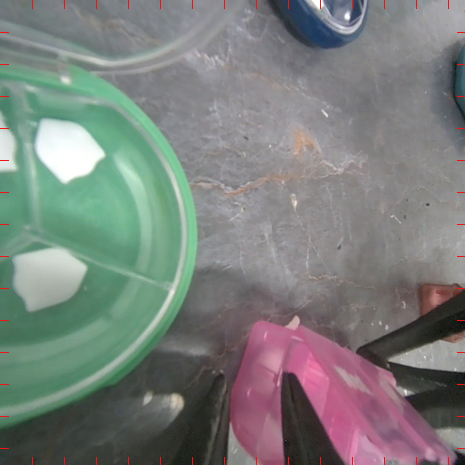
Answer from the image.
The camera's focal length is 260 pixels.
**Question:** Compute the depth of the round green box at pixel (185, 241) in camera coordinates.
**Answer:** Approx. 0.074 m

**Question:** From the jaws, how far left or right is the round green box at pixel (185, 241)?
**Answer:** Left 0.020 m

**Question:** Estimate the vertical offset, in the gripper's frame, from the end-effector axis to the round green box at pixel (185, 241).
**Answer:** Up 0.053 m

